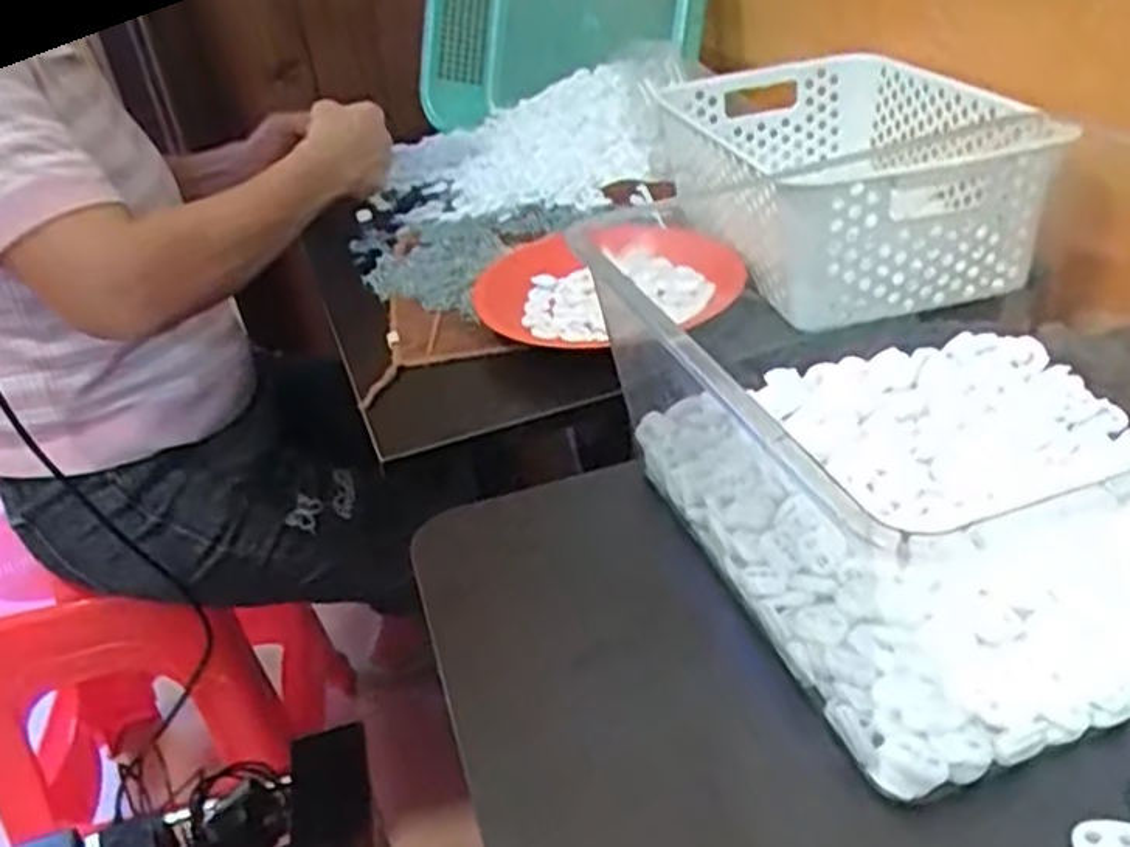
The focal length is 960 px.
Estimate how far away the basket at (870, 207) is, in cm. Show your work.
Edge pixels: (680, 204), (1079, 135)
Actual span ≈ 31.9 cm
Apparent span = √((1079 - 680)² + (204 - 135)²) = 405 px
Depth = focal length · actual span / apparent span = 960 · 31.9 / 405 = 75.6 cm
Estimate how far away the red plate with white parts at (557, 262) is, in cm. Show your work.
Edge pixels: (473, 307), (745, 265)
Actual span ≈ 21.2 cm
Apparent span = √((745 - 473)² + (307 - 265)²) = 275 px
Depth = focal length · actual span / apparent span = 960 · 21.2 / 275 = 74.0 cm
